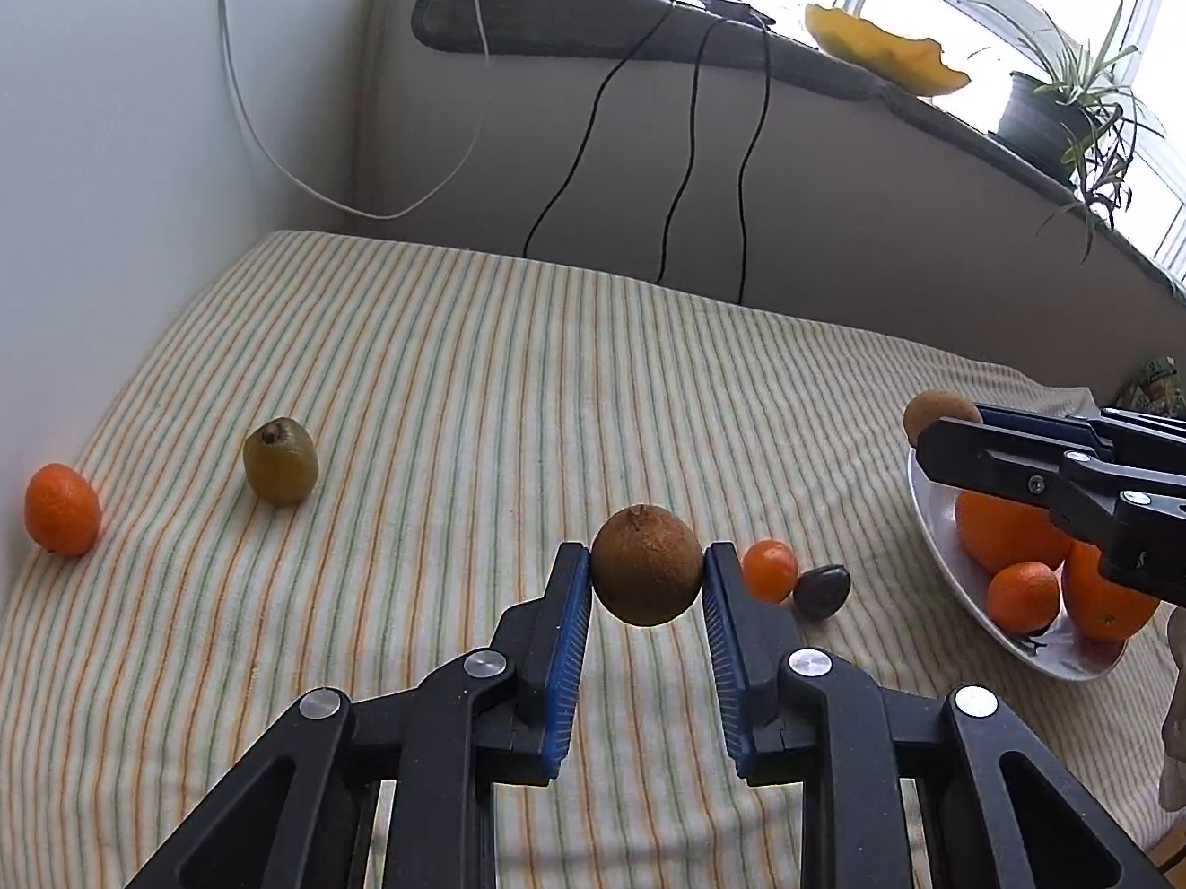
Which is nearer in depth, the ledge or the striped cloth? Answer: The striped cloth.
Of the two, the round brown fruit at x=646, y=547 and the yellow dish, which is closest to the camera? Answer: The round brown fruit.
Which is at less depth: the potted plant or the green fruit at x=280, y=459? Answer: The green fruit.
